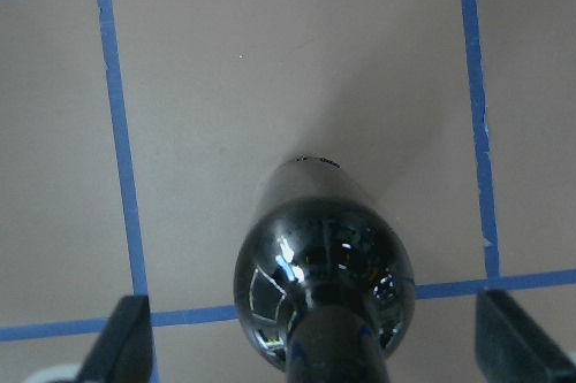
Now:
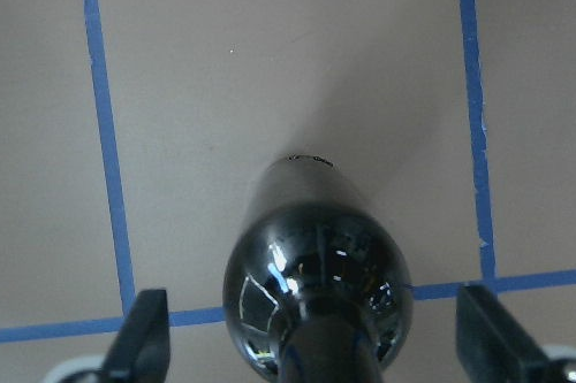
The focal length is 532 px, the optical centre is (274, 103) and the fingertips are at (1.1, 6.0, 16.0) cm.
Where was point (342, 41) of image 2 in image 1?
[348, 47]
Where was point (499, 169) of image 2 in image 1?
[502, 170]
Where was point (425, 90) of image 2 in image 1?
[429, 93]
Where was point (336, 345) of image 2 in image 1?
[341, 333]
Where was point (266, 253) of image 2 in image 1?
[274, 246]
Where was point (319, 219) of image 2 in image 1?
[325, 213]
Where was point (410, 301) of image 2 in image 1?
[412, 294]
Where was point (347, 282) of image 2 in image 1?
[351, 271]
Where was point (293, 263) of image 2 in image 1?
[299, 254]
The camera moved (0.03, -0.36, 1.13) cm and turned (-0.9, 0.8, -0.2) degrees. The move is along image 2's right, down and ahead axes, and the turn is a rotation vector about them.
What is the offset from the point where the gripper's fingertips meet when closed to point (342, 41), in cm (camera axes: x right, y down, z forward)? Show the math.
Match in image 1: (348, 47)
Lens distortion: small
Corrected for the turn = (348, 47) rotated by (0.9, -0.8, 0.2) degrees = (341, 39)
Shift in y = 39 - 41 = -2 px, too small to triangulate
Depth by eye: about 34.5 cm
Right of the camera = (x - centre x) * depth / focal length = (342 - 274) * 34.5 / 532 = 4.4 cm
Down from the camera = (y - centre y) * depth / focal length = (41 - 103) * 34.5 / 532 = -4.0 cm
From the fingertips = (right, down, depth) - fingertips = (4.4, -4.0, 34.5) - (1.1, 6.0, 16.0) = (3.3, -10.0, 18.5) cm
If I closed now, would that point be between the fingertips? no
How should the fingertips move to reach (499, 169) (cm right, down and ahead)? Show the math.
Match in image 1: (502, 170)
Lens distortion: small
Corrected for the turn = (502, 170) rotated by (0.9, -0.8, 0.2) degrees = (493, 162)
Shift in y = 162 - 169 = -7 px, too small to triangulate
Depth by eye: about 34.8 cm
Right of the camera = (x - centre x) * depth / focal length = (499 - 274) * 34.8 / 532 = 14.7 cm
Down from the camera = (y - centre y) * depth / focal length = (169 - 103) * 34.8 / 532 = 4.3 cm
From the fingertips = (right, down, depth) - fingertips = (14.7, 4.3, 34.8) - (1.1, 6.0, 16.0) = (13.6, -1.7, 18.8) cm
If I closed now, would that point be between the fingertips? no
